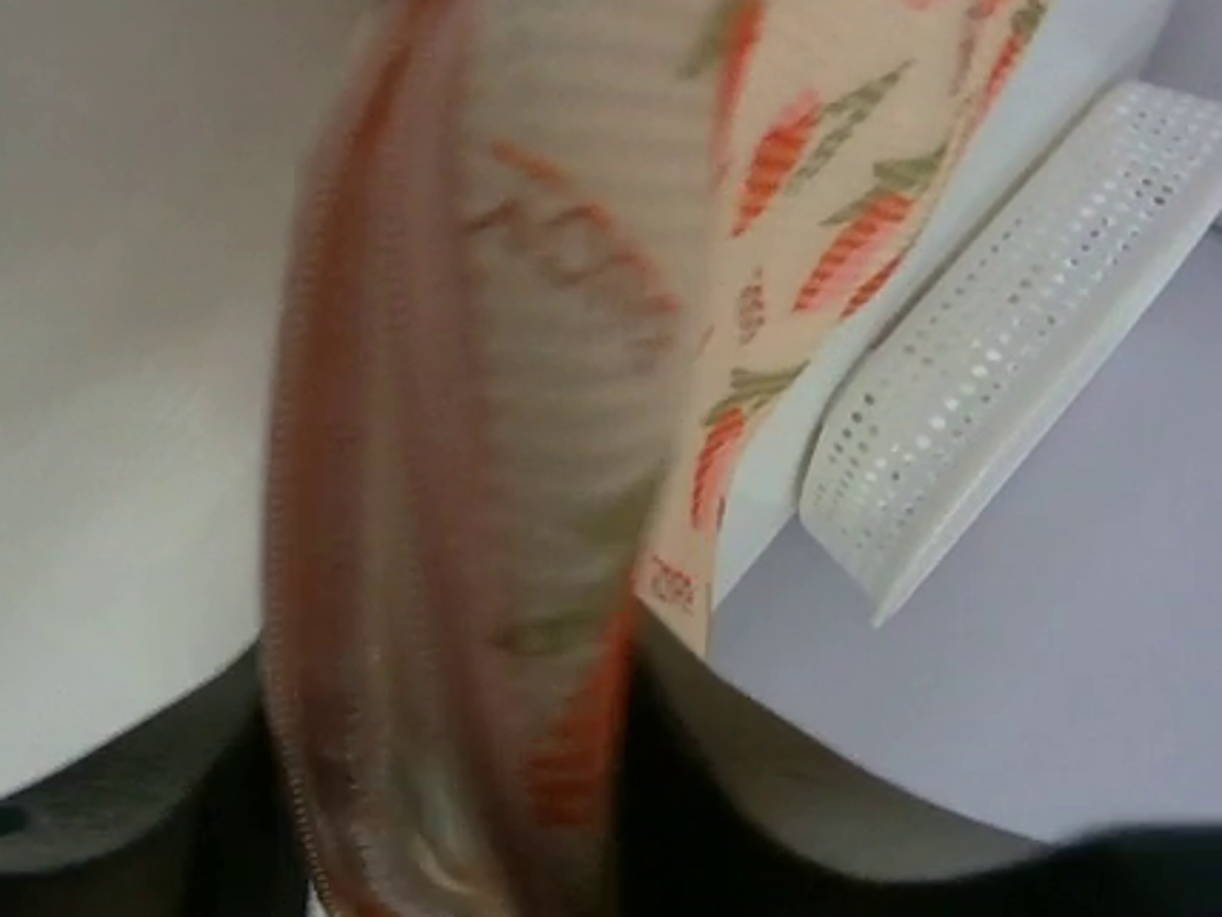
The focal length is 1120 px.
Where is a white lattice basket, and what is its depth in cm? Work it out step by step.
Pixel: (940, 412)
Edge pixels: (829, 550), (1199, 97)
Size in the image = sqrt((1199 - 829)^2 + (550 - 97)^2) = 585 px
Physical size ≈ 32.1 cm
Depth = focal length * physical size / size in the image = 1120 * 32.1 / 585 = 61.5 cm
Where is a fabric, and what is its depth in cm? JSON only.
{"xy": [646, 138], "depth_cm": 9.1}
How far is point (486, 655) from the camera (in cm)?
9.4
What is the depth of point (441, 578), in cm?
9.2
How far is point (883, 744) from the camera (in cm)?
76.0
